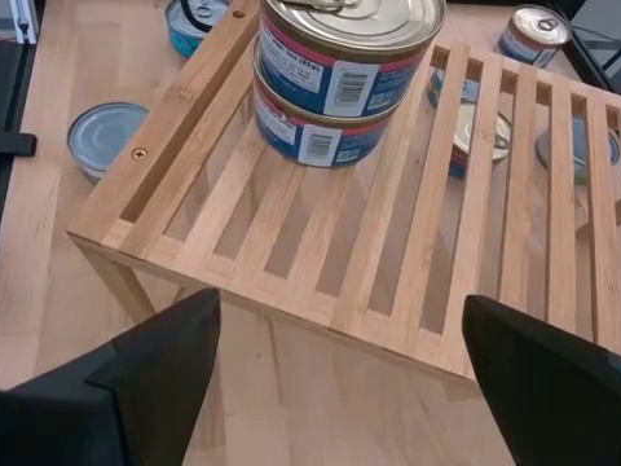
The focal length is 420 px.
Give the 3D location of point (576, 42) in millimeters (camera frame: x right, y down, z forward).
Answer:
(400, -288, 624)

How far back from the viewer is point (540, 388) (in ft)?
0.25

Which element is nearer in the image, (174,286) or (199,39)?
(174,286)

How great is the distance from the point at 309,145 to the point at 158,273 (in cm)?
10.4

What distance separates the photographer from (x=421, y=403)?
0.35m

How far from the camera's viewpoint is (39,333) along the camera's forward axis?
33.4cm

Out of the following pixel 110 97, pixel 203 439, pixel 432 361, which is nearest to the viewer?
pixel 432 361

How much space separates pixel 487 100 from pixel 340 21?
171mm

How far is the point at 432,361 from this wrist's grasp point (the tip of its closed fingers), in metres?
0.11

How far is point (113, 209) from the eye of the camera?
8.28 inches

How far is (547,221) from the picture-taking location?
25.8 cm

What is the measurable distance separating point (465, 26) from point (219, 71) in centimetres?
51.0

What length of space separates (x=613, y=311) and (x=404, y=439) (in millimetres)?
188

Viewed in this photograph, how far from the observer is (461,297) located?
220mm

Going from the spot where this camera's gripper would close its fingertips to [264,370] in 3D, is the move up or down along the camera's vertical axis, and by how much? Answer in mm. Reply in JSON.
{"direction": "down", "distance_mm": 96}

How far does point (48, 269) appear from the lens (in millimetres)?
360

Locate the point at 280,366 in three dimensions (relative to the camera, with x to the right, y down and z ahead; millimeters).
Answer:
(-26, 113, 351)

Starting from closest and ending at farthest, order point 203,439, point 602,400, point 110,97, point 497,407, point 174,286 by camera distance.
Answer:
1. point 602,400
2. point 497,407
3. point 203,439
4. point 174,286
5. point 110,97

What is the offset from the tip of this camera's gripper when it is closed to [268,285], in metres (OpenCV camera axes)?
(-0.030, 0.007, 0.095)

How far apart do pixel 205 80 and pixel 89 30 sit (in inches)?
13.80

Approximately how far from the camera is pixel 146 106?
1.514ft

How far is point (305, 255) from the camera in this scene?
0.22 m

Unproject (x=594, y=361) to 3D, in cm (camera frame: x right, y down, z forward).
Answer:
(4.8, 2.2, 6.9)

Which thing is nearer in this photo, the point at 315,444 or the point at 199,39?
the point at 315,444

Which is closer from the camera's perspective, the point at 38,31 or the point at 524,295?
the point at 524,295

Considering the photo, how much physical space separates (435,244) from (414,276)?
0.087 feet

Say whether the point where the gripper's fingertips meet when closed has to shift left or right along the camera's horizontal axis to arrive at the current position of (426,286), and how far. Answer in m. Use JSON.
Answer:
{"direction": "right", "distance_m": 0.051}
